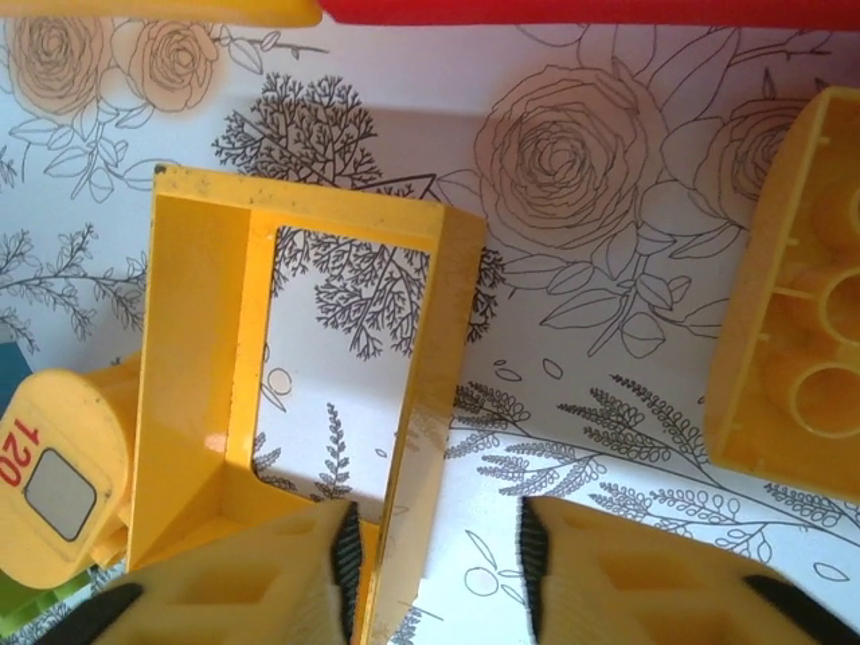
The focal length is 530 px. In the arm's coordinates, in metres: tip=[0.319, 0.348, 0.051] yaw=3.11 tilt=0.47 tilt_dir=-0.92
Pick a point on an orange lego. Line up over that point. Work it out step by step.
Orange lego: at (784, 383)
Going straight down, the gripper lands at: (483, 456)
Offset right in the picture ≈ 0.057 m
Offset up in the picture ≈ 0.024 m
Picture right, in the arm's axes = (cos(yaw), sin(yaw)) = (cos(3.11), sin(3.11)) = (-1.000, 0.032)
Picture up, in the arm's axes = (-sin(yaw), cos(yaw)) = (-0.032, -1.000)
Move = offset right × picture right + offset up × picture up = 0.057 × (-1.000, 0.032) + 0.024 × (-0.032, -1.000) = (-0.058, -0.022) m
New position = tip + move = (0.319, 0.348) + (-0.058, -0.022) = (0.261, 0.326) m
Distance to move = √((-0.058)² + (-0.022)²) = 0.062 m
Lined up before the move (within 0.02 m)? 0.062 ≥ 0.02, so no
